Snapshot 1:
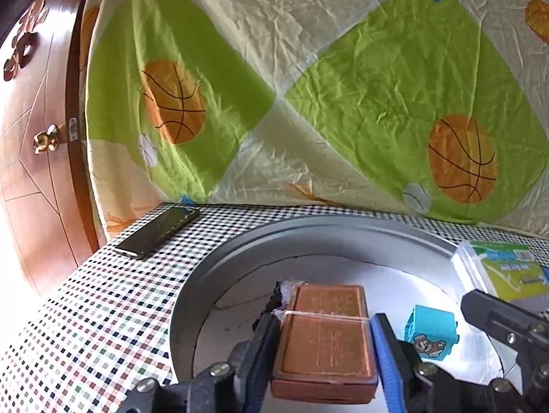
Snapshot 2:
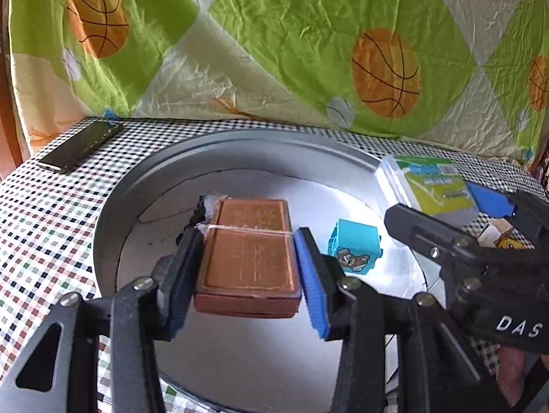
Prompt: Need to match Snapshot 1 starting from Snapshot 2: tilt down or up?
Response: Up

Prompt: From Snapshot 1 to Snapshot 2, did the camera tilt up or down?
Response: Down

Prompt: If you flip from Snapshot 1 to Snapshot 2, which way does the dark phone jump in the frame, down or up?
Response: Up

